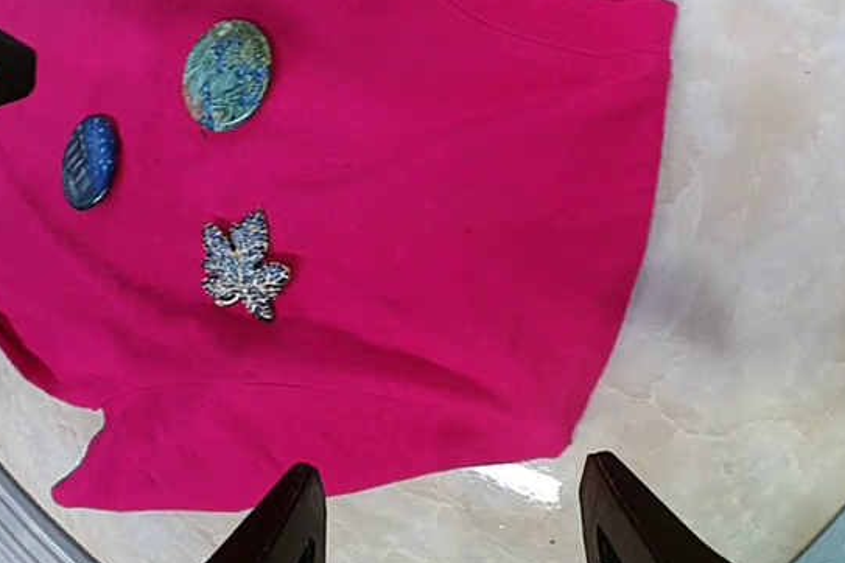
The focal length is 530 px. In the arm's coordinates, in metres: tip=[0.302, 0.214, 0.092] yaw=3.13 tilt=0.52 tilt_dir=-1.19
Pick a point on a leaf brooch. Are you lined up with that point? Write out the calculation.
Leaf brooch: at (245, 268)
Spot straight below the gripper: (494, 382)
Error right in the image ≈ -0.088 m
Error up in the image ≈ 0.037 m
Image right, in the arm's axes = (cos(yaw), sin(yaw)) = (cos(3.13), sin(3.13)) = (-1.000, 0.012)
Image up, in the arm's axes = (-sin(yaw), cos(yaw)) = (-0.012, -1.000)
Move = error right * image right + error up * image up = -0.088 * (-1.000, 0.012) + 0.037 * (-0.012, -1.000) = (0.088, -0.038) m
Target = tip + move = (0.302, 0.214) + (0.088, -0.038) = (0.390, 0.176) m
Distance to move = sqrt(0.088^2 + (-0.038)^2) = 0.096 m
Lined up (within 0.02 m)? 0.096 >= 0.02, so no
